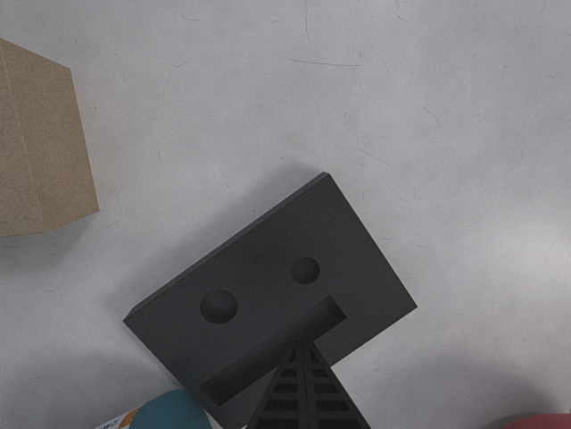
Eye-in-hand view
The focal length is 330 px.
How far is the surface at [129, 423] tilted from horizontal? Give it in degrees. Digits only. 90
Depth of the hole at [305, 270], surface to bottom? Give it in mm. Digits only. 6
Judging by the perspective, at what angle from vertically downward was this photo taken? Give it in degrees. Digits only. 13
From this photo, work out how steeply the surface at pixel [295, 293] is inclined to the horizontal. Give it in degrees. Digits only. 0
